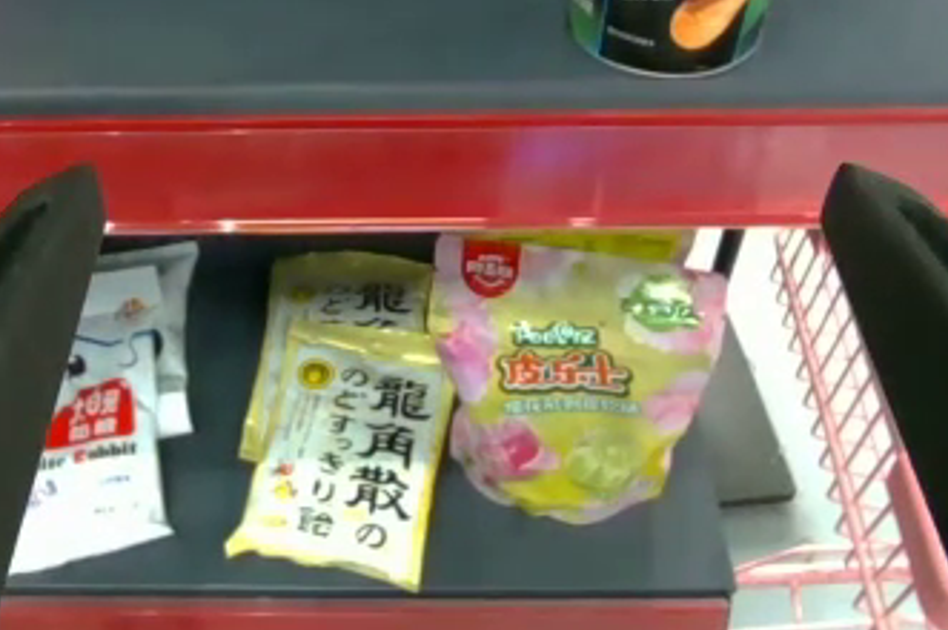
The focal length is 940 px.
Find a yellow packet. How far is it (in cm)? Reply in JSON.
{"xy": [342, 488], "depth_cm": 67.2}
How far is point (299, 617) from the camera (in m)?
0.651
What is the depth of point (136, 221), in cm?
31.7
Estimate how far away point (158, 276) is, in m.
0.771
